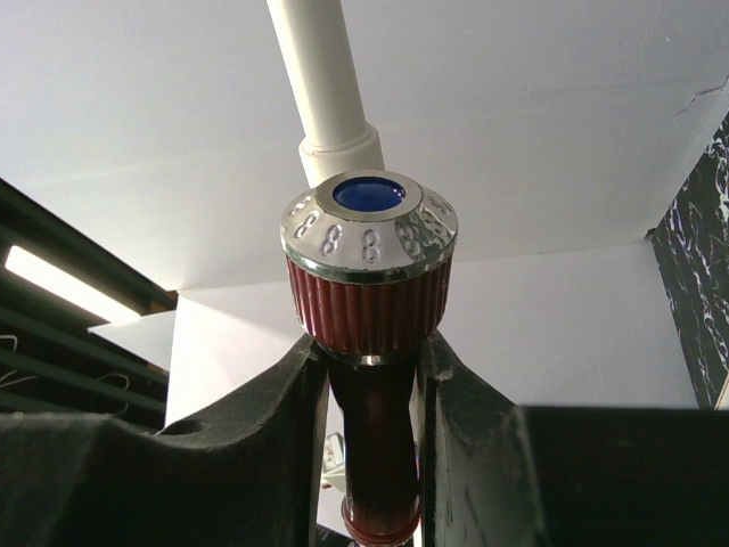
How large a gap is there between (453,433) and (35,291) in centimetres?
254.1

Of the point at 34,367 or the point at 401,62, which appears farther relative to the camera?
the point at 34,367

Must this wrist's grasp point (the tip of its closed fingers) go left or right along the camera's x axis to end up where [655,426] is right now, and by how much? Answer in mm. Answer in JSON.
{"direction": "right", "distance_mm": 17}

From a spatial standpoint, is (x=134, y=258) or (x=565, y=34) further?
(x=134, y=258)

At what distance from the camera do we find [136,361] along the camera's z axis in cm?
277.7

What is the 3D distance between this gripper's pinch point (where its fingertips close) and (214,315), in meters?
0.953

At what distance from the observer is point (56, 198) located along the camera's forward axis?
77.1 cm

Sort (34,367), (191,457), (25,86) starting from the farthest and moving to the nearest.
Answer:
(34,367), (25,86), (191,457)

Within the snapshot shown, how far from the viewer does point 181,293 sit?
1087mm

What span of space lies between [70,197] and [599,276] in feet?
2.927

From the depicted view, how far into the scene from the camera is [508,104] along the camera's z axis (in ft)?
1.950

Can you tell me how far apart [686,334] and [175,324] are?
0.954m

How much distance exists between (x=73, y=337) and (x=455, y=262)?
210.2 centimetres

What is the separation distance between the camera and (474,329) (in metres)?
0.896

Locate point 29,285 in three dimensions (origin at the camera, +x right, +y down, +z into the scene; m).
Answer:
(-1.393, 0.051, 2.146)

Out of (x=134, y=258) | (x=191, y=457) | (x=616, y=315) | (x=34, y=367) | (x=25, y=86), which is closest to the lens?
(x=191, y=457)

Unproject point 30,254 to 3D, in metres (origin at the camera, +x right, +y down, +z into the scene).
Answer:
(-1.400, -0.078, 2.166)

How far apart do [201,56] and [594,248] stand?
2.414 feet

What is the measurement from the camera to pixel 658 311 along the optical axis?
83.7 cm

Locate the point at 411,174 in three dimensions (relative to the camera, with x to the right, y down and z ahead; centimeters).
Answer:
(7.1, -14.4, 72.4)

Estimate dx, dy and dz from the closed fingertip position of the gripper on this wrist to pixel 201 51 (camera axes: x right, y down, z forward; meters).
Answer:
(-0.173, -0.250, 0.378)

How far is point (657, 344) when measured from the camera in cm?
81.8

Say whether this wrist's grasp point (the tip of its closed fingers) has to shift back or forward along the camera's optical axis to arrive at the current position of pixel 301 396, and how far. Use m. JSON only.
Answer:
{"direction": "back", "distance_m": 0.052}

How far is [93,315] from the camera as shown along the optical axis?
2494 millimetres

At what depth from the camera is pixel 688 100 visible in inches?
22.53

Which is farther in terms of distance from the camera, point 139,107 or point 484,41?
point 139,107

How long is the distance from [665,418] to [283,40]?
16.6 centimetres
